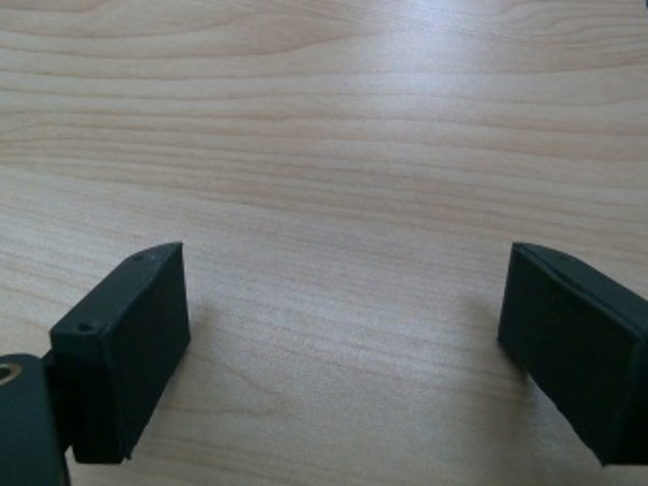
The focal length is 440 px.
What is the distance between the camera and point (37,165) in inches? Round it. Estimated at 5 in.
What is the distance between the camera and point (221,244) in inches? Round it. Estimated at 5 in.
What is the distance between the camera and point (215,33) in inches? Round it. Estimated at 6 in.
What is the distance between the camera and point (351,426) in inches? Round it. Estimated at 4 in.
What is the distance between the camera and point (426,320) in inches? Round it. Estimated at 4 in.
How far are point (92,422) and point (610,314) from each other in inches? Round it. Just about 3 in.
